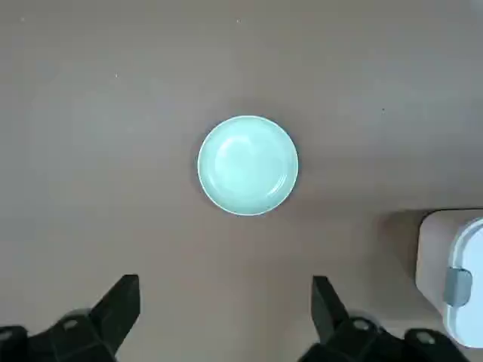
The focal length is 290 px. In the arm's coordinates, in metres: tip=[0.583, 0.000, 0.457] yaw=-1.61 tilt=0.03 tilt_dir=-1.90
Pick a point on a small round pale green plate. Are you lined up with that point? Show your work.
Small round pale green plate: pixel (247, 157)
Going straight down, the gripper lands at: (236, 180)
Gap right in the image ≈ 0.021 m
Gap up in the image ≈ 0.046 m
Image right, in the arm's axes = (cos(yaw), sin(yaw)) = (cos(-1.61), sin(-1.61)) = (-0.039, -0.999)
Image up, in the arm's axes = (-sin(yaw), cos(yaw)) = (0.999, -0.039)
Move = gap right × image right + gap up × image up = 0.021 × (-0.039, -0.999) + 0.046 × (0.999, -0.039) = (0.045, -0.023) m
New position = tip + move = (0.583, 0.000) + (0.045, -0.023) = (0.628, -0.023) m
Length of the move = √(0.045² + (-0.023)²) = 0.051 m
Lined up (within 0.02 m)? 0.051 ≥ 0.02, so no
